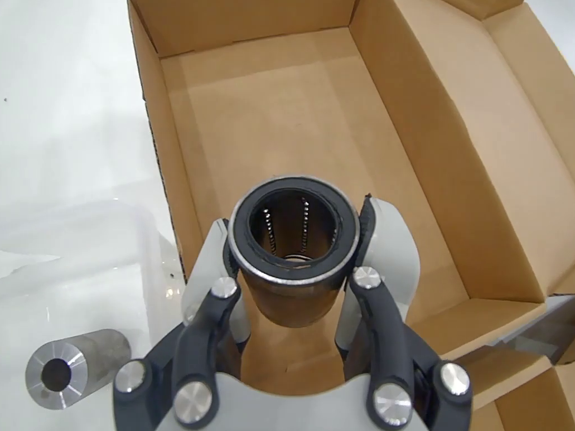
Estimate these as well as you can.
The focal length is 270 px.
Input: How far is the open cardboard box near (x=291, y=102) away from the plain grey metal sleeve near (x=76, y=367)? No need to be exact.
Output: 25cm
